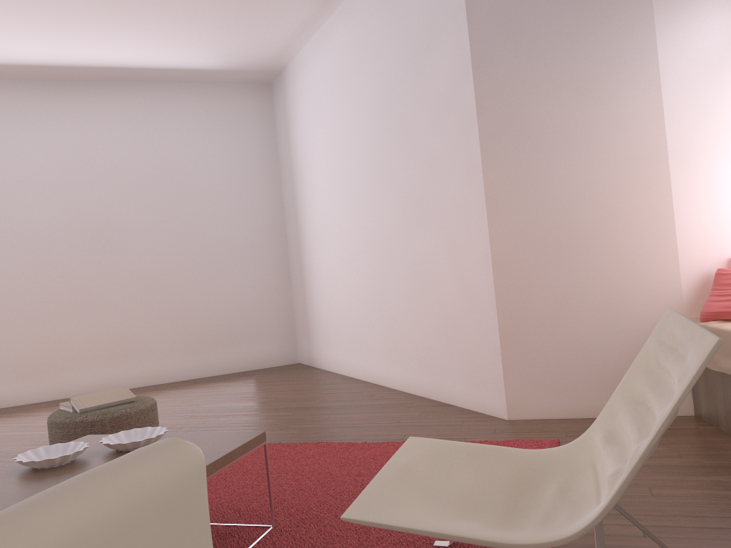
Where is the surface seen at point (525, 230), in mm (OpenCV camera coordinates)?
(937, -257, 3701)

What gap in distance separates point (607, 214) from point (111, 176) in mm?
5114

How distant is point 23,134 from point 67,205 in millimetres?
810

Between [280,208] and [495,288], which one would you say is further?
[280,208]

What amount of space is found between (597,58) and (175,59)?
425 cm

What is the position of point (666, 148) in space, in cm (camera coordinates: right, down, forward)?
(164, -69, 346)

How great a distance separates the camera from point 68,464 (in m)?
2.25

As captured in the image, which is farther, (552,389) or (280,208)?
(280,208)

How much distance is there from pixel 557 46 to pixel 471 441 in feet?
7.44

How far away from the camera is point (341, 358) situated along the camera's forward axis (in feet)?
20.0

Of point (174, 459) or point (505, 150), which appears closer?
point (174, 459)

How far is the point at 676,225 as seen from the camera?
345 centimetres

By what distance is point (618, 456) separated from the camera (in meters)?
1.61

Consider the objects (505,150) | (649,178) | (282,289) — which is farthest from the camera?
(282,289)

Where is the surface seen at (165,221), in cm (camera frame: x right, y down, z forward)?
(-215, -57, 683)

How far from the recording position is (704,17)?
3.43 m

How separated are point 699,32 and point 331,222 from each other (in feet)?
11.3

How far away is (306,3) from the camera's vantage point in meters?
5.26

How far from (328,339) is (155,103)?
317 centimetres

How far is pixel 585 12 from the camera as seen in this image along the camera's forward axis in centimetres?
356

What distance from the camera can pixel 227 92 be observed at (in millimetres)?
7114

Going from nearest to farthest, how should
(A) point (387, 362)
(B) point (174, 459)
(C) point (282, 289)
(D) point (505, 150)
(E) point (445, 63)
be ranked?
(B) point (174, 459) → (D) point (505, 150) → (E) point (445, 63) → (A) point (387, 362) → (C) point (282, 289)
